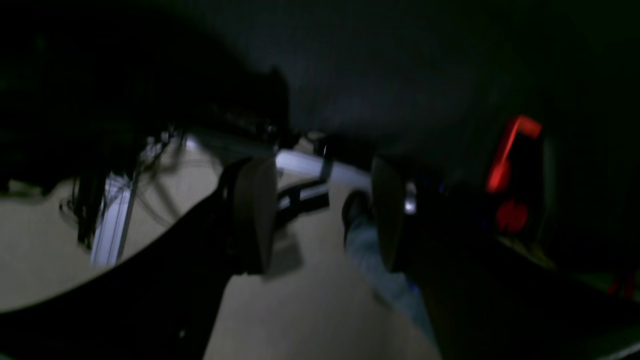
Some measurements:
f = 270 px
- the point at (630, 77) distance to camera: 25.8 cm
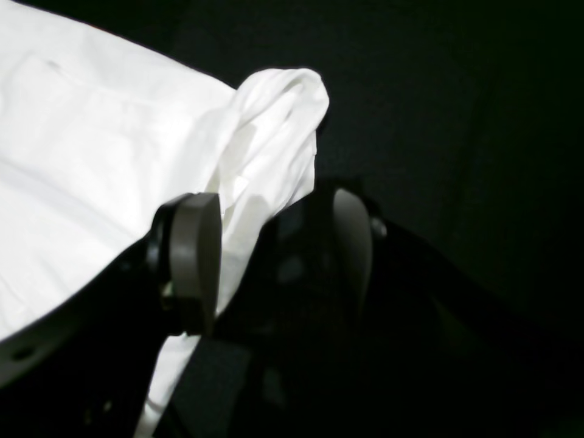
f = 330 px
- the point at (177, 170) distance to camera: 19.7 cm
